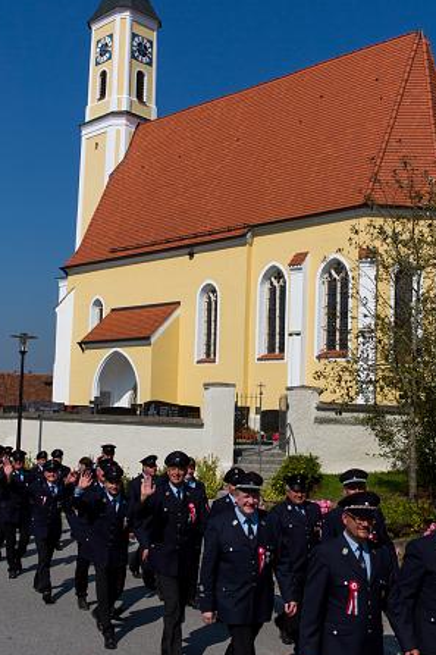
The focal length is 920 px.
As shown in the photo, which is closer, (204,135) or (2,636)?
(2,636)

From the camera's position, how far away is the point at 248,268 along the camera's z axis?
30774 millimetres

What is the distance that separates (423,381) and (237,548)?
11.3 meters

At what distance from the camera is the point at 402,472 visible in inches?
821

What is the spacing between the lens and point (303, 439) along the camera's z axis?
21425 mm

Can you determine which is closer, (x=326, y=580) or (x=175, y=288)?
(x=326, y=580)

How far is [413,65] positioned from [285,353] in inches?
404

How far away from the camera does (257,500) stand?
736 centimetres

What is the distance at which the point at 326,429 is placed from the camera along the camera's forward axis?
70.1 ft

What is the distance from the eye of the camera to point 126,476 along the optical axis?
23.6 meters

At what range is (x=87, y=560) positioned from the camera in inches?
418

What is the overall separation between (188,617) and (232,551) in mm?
3624

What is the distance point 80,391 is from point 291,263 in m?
12.5

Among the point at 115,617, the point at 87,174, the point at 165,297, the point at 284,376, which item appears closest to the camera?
the point at 115,617

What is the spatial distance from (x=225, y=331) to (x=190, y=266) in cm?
310

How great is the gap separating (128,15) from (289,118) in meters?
13.7

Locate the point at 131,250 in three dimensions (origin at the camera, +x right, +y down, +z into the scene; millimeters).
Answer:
(-3428, -3056, 36297)

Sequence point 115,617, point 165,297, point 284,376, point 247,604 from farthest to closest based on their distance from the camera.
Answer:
point 165,297, point 284,376, point 115,617, point 247,604

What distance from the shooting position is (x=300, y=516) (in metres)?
8.76

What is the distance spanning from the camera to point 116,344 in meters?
34.2

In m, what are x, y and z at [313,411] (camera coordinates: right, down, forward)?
(2.21, 1.95, 21.27)

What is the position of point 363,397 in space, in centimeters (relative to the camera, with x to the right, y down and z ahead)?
(328, 157, 2068)

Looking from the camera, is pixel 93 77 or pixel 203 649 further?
pixel 93 77
